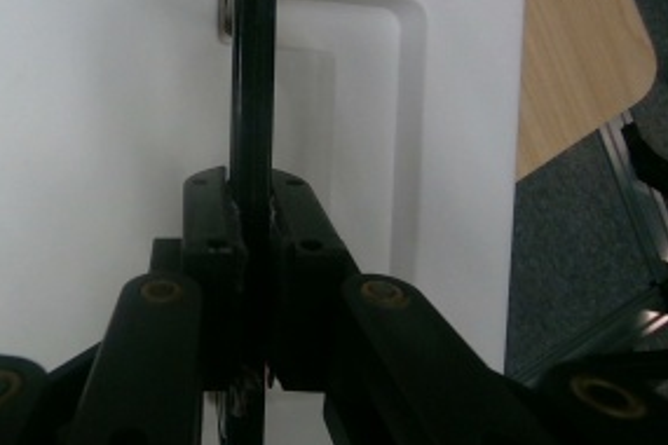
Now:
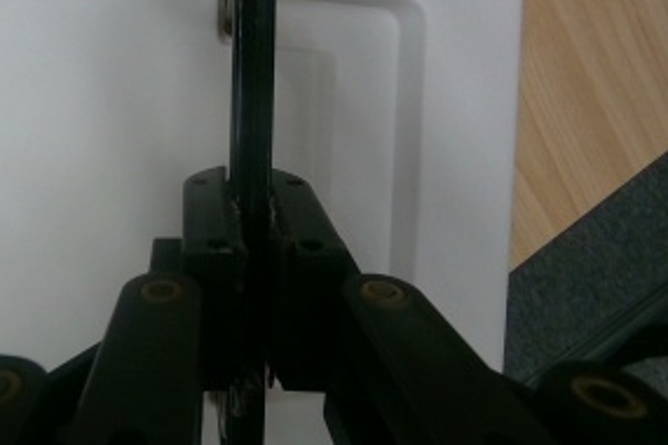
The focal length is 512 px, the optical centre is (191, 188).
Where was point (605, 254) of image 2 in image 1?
[553, 287]
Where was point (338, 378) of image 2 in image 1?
on the gripper
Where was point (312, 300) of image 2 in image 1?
on the gripper
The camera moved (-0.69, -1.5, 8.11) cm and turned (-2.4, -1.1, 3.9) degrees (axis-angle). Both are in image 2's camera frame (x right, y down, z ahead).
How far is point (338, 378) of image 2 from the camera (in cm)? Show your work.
Same point in image 1: it moves with the camera, so can't triangulate
Depth by eye ≈ 7.6 cm
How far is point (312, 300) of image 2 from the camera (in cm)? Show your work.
Same point in image 1: it moves with the camera, so can't triangulate
Depth by eye ≈ 7.8 cm
